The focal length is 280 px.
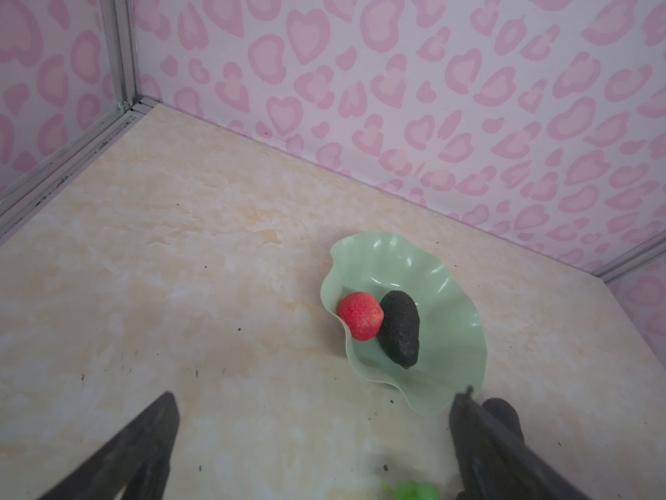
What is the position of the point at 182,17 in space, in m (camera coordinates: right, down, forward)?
(-0.250, -0.361, 0.447)

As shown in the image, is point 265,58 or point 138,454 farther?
point 265,58

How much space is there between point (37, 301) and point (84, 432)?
13.1cm

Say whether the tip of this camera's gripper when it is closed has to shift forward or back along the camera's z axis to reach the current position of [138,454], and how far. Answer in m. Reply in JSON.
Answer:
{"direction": "back", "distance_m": 0.023}

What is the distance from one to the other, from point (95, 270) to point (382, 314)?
33.1 centimetres

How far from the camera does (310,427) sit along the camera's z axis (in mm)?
288

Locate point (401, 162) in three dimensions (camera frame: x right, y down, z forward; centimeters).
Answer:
(14.3, -17.5, 61.3)

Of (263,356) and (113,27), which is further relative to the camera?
(113,27)

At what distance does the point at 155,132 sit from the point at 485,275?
658mm

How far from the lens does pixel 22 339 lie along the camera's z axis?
0.231m

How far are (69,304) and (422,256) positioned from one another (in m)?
0.439

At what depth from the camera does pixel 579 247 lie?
2.476 feet

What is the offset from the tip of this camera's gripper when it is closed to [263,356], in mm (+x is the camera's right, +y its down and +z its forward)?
(-71, 61, 217)

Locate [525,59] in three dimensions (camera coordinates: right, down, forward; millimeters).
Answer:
(314, -292, 485)

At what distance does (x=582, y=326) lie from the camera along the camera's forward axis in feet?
1.979

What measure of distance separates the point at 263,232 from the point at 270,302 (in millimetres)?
112

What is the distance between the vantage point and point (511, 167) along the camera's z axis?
24.19 inches

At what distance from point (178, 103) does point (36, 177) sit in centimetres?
27.2

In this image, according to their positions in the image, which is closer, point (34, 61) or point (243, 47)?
point (34, 61)

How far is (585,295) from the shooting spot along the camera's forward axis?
68.8 cm

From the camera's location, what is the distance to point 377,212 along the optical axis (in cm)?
56.6

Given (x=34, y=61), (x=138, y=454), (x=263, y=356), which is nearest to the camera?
(x=138, y=454)

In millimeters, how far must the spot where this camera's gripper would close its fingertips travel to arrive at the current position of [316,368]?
247

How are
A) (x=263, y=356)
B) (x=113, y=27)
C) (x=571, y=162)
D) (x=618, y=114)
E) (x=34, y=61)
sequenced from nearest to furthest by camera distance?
(x=263, y=356) → (x=34, y=61) → (x=113, y=27) → (x=618, y=114) → (x=571, y=162)

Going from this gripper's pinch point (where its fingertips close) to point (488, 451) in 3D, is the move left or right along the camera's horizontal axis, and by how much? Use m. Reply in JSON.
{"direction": "right", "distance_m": 0.049}

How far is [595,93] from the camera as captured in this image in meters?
0.517

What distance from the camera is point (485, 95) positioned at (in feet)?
1.716
